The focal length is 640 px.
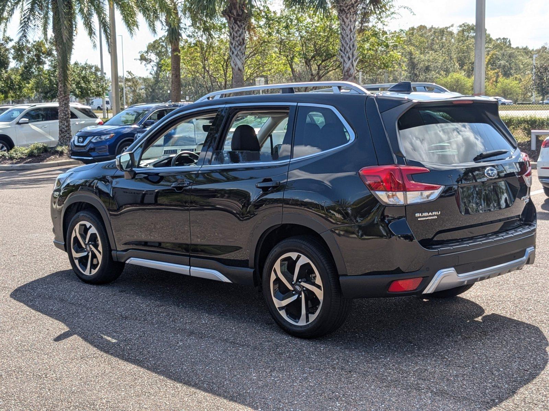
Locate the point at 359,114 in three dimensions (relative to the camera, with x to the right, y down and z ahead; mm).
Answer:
(589, -632, 4430)

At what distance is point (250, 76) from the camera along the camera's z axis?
128ft

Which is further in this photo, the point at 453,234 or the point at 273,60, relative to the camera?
the point at 273,60

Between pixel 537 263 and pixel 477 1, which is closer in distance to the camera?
pixel 537 263

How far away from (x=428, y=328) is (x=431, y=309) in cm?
50

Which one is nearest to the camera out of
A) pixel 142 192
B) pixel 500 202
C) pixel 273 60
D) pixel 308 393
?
pixel 308 393

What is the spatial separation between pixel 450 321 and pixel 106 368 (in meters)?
2.65

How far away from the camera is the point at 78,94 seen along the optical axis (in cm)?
4891

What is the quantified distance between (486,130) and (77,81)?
46782 mm

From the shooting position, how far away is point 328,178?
443 centimetres

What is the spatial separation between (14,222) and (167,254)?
542 centimetres

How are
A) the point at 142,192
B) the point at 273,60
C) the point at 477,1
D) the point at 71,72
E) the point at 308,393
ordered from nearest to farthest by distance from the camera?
the point at 308,393, the point at 142,192, the point at 477,1, the point at 71,72, the point at 273,60

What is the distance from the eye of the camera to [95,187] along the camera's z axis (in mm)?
6199

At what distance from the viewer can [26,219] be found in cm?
1025

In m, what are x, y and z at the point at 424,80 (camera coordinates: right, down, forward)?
(18.09, -15.07, 76.69)

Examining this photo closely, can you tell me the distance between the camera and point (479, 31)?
17.8m

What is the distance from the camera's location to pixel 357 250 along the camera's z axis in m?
4.28

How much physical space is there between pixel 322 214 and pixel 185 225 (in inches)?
58.4

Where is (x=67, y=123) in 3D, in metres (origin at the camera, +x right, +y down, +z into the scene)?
(-7.27, -2.89, 22.31)

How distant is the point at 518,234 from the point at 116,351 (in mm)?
3059

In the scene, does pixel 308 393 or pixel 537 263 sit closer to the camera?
pixel 308 393

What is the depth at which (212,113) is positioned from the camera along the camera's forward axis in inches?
217

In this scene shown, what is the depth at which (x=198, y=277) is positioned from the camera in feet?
18.7
